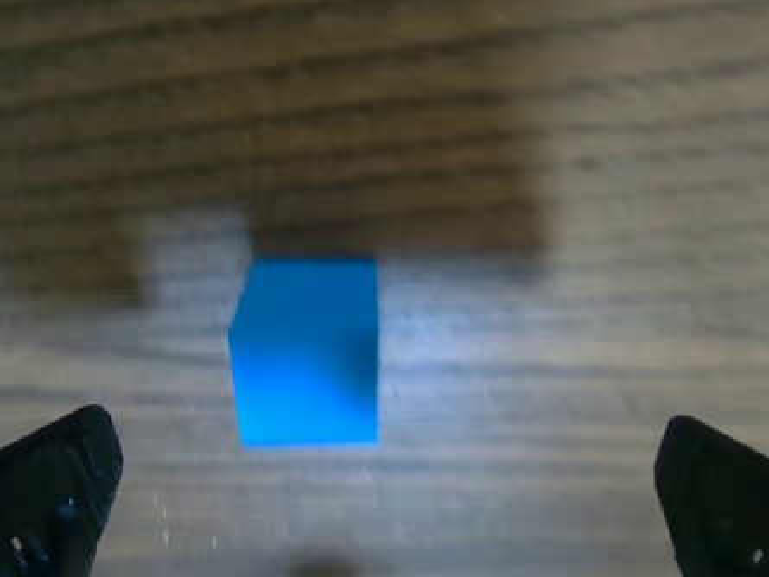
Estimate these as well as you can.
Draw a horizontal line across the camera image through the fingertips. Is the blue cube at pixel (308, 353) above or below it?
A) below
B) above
B
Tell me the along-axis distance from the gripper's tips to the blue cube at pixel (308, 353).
0.8 centimetres
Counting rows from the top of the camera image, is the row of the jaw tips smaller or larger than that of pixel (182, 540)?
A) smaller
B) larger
A
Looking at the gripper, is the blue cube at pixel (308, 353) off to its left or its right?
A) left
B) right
A
